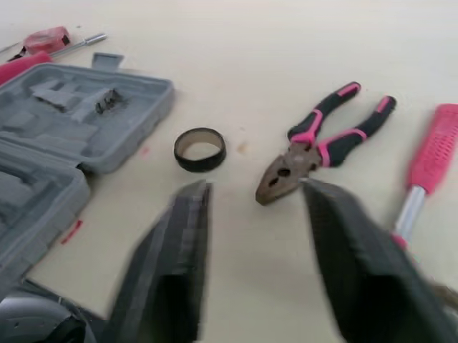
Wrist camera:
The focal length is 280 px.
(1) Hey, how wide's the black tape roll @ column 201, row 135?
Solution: 0.042 metres.
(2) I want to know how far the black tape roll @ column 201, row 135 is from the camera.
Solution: 0.244 metres.
